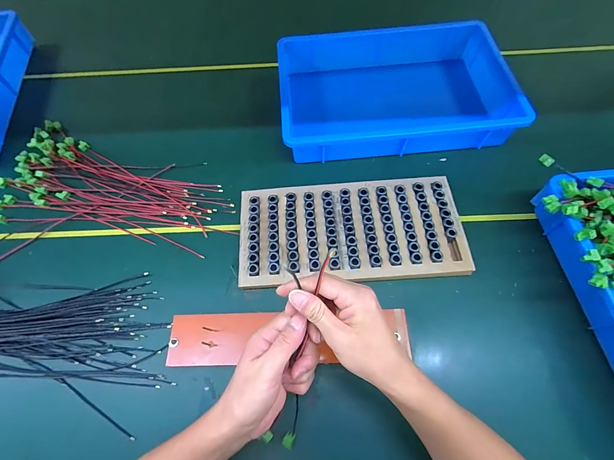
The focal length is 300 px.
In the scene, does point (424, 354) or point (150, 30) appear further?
point (150, 30)

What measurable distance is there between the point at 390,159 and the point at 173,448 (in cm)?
54.0

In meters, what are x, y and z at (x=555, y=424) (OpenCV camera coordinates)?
(0.319, 0.250, 0.387)

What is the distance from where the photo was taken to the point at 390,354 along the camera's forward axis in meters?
0.278

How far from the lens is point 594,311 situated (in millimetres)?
399

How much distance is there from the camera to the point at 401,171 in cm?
56.1

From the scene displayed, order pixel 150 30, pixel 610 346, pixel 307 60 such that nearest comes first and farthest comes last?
pixel 610 346
pixel 307 60
pixel 150 30

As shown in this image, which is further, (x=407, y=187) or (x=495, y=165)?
(x=495, y=165)

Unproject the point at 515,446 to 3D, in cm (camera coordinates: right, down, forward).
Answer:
(26.6, 27.5, 38.4)

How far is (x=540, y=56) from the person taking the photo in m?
0.674

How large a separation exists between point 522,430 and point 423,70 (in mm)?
680

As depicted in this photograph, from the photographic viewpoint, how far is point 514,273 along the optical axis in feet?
1.544

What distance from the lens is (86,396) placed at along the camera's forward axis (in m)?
0.419

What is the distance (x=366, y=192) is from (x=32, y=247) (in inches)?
22.93

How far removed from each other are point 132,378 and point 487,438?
1.444ft

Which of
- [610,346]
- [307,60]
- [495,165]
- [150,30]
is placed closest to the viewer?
[610,346]

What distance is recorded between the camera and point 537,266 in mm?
470

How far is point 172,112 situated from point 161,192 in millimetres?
213

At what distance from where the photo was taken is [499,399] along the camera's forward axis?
1.333ft

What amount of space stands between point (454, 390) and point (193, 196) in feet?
1.696

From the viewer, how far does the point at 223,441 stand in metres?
0.284

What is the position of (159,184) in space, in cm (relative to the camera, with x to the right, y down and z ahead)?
(-27.8, -8.6, 56.6)
